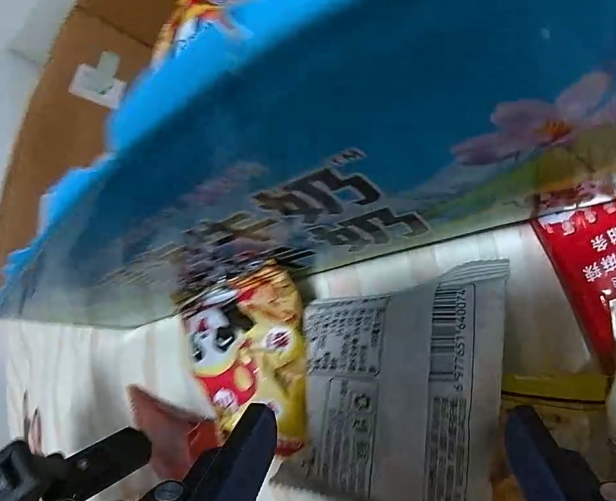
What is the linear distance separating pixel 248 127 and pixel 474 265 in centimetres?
9.8

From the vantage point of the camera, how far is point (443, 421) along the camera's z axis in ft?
0.357

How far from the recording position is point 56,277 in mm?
124

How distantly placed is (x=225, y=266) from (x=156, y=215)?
0.179ft

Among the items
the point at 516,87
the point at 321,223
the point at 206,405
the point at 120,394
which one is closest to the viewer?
the point at 516,87

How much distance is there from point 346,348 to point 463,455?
53mm

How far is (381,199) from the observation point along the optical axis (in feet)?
0.342

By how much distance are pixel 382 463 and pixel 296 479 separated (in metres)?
0.037

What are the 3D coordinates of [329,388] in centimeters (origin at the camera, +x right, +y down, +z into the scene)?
(0.6, 4.7, 13.1)

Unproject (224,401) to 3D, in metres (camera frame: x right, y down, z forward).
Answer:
(-0.037, 0.061, 0.159)

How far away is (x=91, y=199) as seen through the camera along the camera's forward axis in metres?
0.079

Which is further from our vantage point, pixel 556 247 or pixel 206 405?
pixel 206 405

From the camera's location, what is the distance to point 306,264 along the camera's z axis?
0.159m

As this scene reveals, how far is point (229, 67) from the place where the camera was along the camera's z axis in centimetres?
5.2

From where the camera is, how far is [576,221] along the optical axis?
0.115 meters

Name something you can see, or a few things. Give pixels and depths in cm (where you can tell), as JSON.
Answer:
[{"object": "box", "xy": [58, 123]}, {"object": "grey packet", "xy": [399, 403], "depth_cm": 11.6}]

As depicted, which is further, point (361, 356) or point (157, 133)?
point (361, 356)

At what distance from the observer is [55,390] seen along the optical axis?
316 mm
